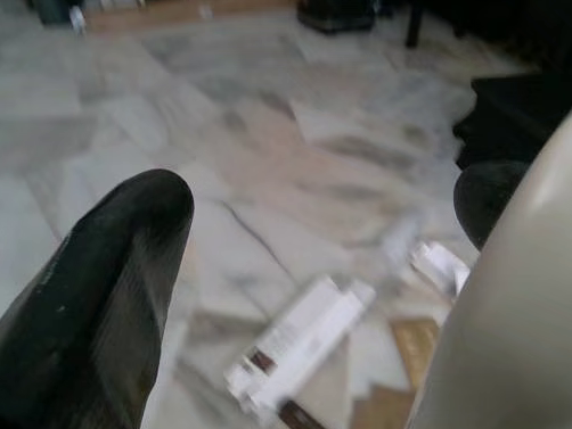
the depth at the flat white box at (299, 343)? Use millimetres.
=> It's about 846 mm away.
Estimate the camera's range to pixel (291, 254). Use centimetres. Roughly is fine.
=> Depth: 105 cm.
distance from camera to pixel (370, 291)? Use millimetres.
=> It's roughly 956 mm from the lens.
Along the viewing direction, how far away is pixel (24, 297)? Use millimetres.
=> Maybe 71 mm.
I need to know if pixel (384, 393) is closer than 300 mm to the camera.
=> No.
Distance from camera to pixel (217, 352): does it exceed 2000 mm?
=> No.
